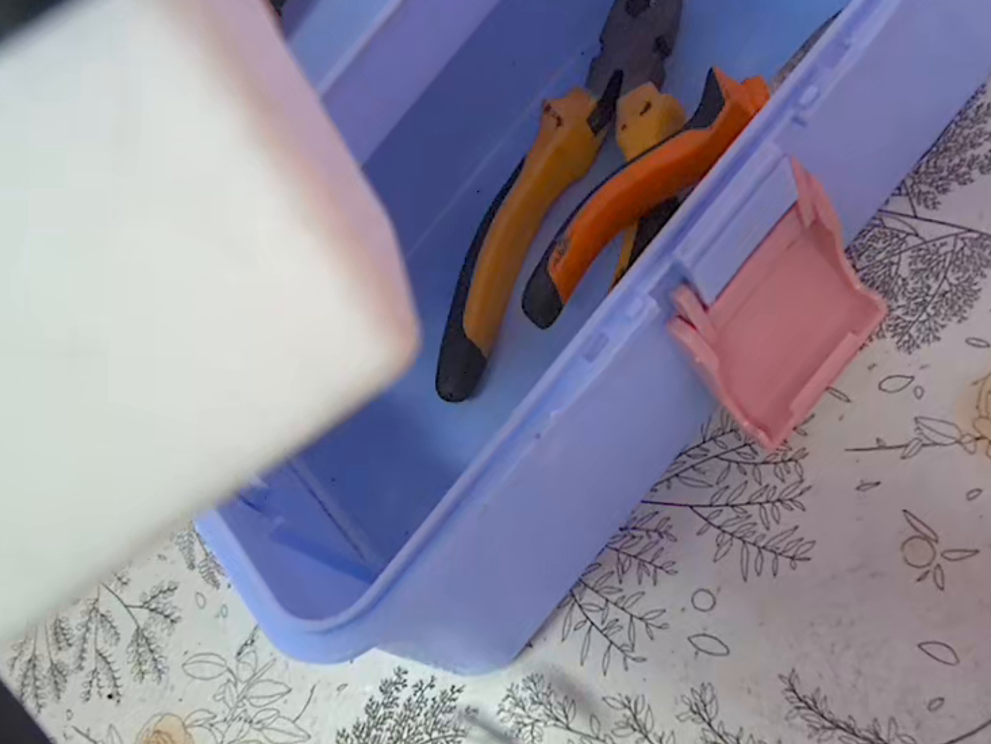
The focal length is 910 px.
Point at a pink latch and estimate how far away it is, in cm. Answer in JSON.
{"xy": [771, 345], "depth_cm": 23.5}
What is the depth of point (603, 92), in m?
0.304
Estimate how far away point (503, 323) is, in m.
0.305
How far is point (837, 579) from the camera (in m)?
0.230
